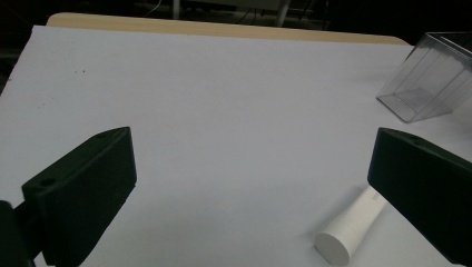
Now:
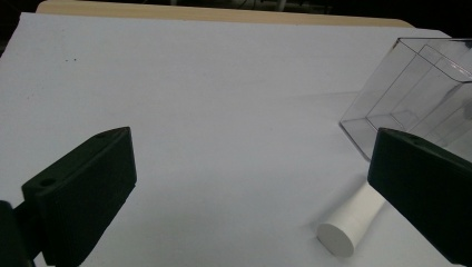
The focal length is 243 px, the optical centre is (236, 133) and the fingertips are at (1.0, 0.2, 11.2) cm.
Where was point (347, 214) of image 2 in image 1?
[343, 224]
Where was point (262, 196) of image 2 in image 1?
[261, 205]
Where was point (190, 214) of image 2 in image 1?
[192, 221]
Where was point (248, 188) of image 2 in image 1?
[248, 197]
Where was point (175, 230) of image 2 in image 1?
[177, 237]
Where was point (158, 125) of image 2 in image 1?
[161, 134]
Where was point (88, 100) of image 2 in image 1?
[95, 110]
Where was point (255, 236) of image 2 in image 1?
[254, 244]
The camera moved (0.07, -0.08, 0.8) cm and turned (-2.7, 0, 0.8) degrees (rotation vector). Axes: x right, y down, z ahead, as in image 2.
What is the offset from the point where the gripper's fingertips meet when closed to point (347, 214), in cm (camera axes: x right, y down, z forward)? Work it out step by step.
In image 1: (343, 224)
Lens distortion: small
With the camera's turn undone = (343, 224) rotated by (2.7, 0, -0.8) degrees = (342, 210)
Disparity in x = 342 - 347 = -5 px, too small to triangulate
Depth ≈ 17.2 cm
Right of the camera = (x - centre x) · depth / focal length = (347 - 236) · 17.2 / 243 = 7.9 cm
Down from the camera = (y - centre y) · depth / focal length = (214 - 133) · 17.2 / 243 = 5.7 cm
Offset = (right, down, depth) - fingertips = (7.9, 5.7, 17.2) - (1.0, 0.2, 11.2) = (6.9, 5.5, 6.0) cm
Would closing now pinch that exact spot? no
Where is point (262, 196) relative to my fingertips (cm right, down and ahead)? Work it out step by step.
In image 1: (261, 205)
Lens distortion: small
With the camera's turn undone = (261, 205) rotated by (2.7, 0, -0.8) degrees = (262, 192)
Disparity in y = 192 - 196 = -4 px, too small to triangulate
Depth ≈ 19.7 cm
Right of the camera = (x - centre x) · depth / focal length = (262 - 236) · 19.7 / 243 = 2.1 cm
Down from the camera = (y - centre y) · depth / focal length = (196 - 133) · 19.7 / 243 = 5.1 cm
Offset = (right, down, depth) - fingertips = (2.1, 5.1, 19.7) - (1.0, 0.2, 11.2) = (1.1, 4.9, 8.5) cm
Would closing now pinch that exact spot? no
